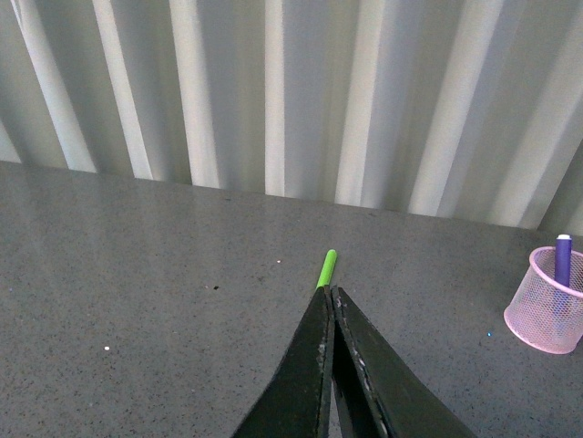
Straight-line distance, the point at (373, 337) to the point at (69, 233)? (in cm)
Estimated: 64.6 centimeters.

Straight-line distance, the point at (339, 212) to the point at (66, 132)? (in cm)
Estimated: 58.5 centimeters.

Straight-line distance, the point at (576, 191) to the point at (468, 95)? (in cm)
Estimated: 29.1 centimeters.

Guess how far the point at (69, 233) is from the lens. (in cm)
It's roughly 59.7 centimeters from the lens.

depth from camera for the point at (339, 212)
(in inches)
27.3 inches or so.

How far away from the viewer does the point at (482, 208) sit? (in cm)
Roughly 70.2 centimeters from the viewpoint.

